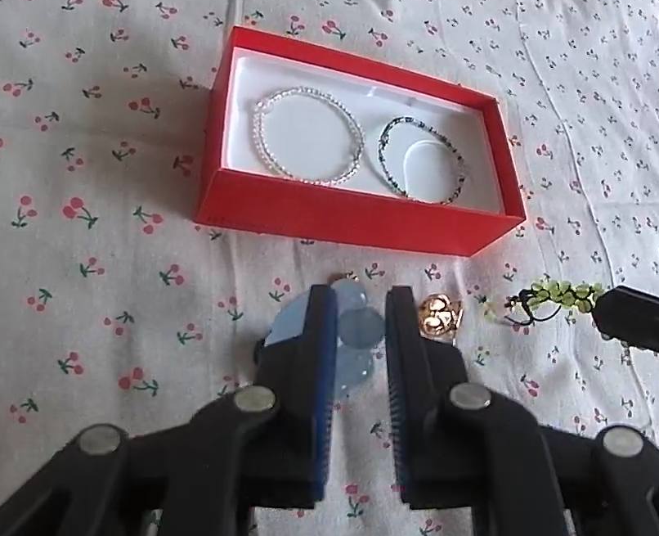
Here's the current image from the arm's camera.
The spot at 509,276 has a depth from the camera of 31.3 cm.
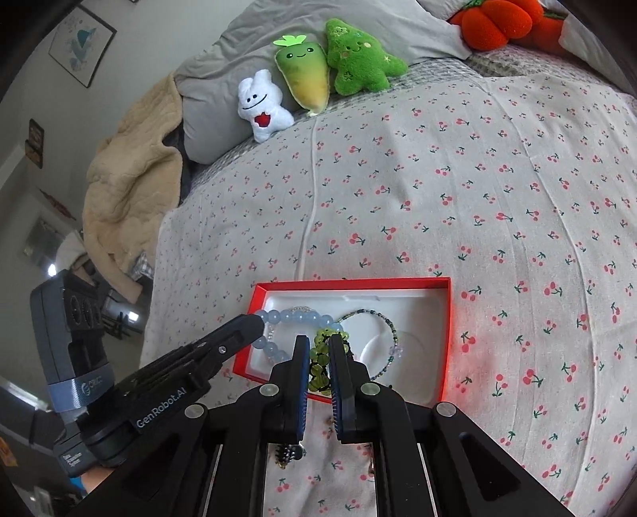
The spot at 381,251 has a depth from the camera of 24.6 cm.
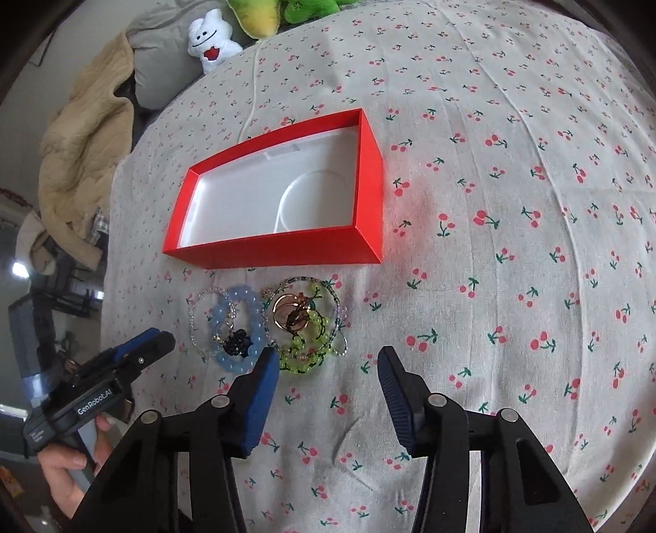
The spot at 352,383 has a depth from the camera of 15.8 cm.
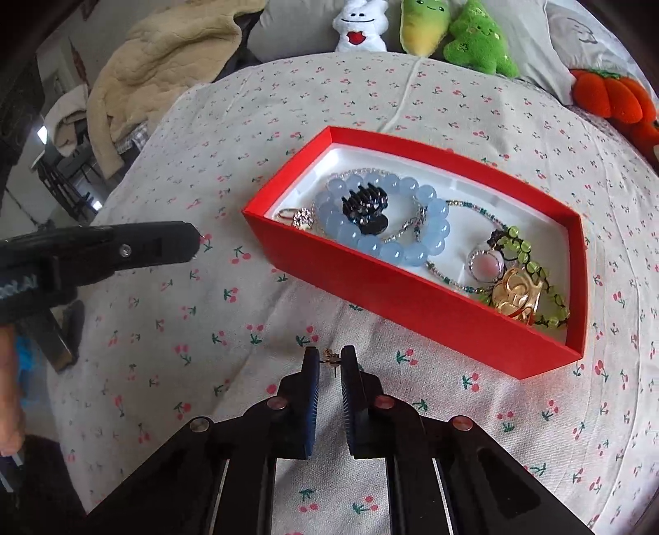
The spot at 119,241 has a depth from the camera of 7.4 cm.
